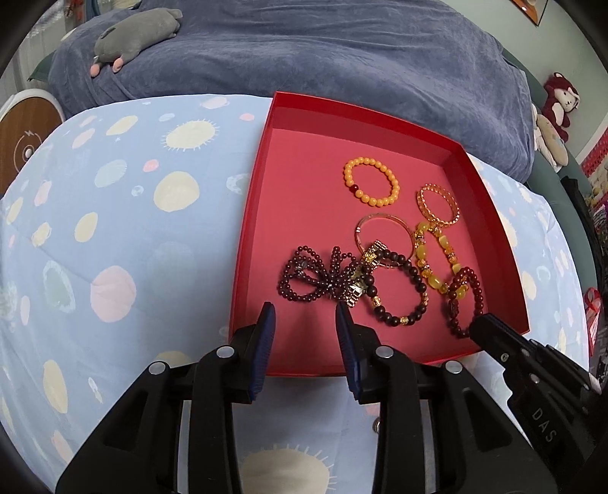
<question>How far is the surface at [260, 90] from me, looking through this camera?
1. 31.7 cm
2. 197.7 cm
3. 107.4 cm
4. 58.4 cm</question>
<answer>4</answer>
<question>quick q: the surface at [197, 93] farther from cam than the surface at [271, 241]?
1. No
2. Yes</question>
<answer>2</answer>
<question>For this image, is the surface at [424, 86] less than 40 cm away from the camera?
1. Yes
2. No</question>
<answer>2</answer>
